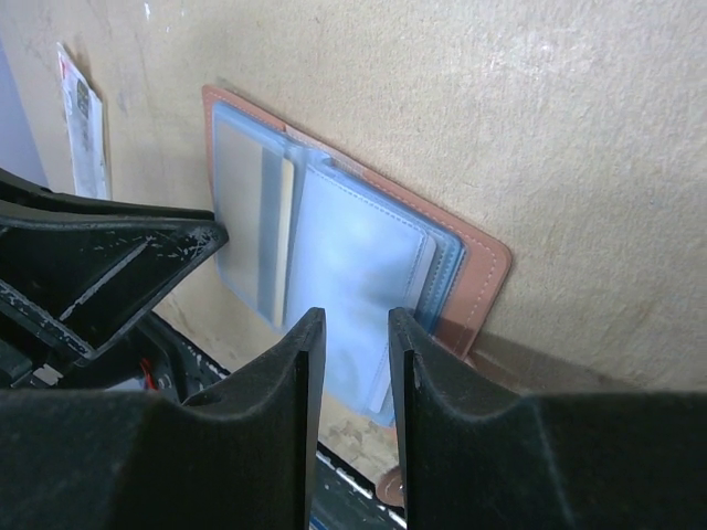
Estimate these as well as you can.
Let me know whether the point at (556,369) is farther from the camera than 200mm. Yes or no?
No
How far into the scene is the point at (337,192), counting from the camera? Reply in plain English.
155mm or so.
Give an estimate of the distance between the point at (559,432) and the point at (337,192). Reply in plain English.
I get 131mm.
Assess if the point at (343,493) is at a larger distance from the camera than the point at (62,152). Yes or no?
No
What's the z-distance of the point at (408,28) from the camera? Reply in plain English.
That's 123mm.
